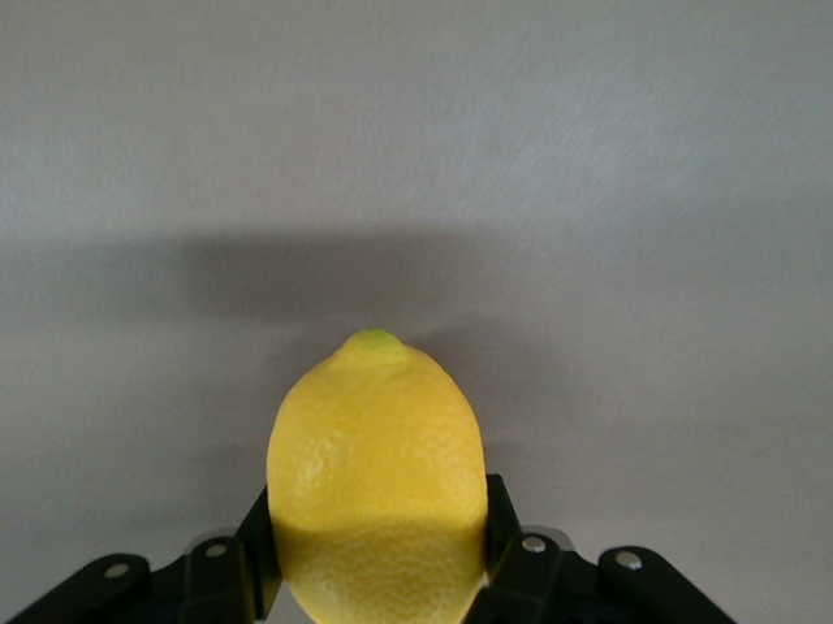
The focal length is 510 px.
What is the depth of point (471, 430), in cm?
14.3
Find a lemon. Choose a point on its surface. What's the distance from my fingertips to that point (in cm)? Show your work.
Where the fingertips would meet: pixel (386, 497), depth ≈ 16.4 cm
Lemon: pixel (378, 471), depth ≈ 12.5 cm
Forward = object depth − fingertip depth = 12.5 − 16.4 = -3.9 cm
Right of the fingertips ≈ 0.0 cm
Down from the fingertips ≈ -2.1 cm
Distance = √(forward² + right² + down²) = √((-3.9)² + 0.0² + (-2.1)²) = 4.4 cm
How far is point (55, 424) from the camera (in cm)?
17.4
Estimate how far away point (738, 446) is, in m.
0.17
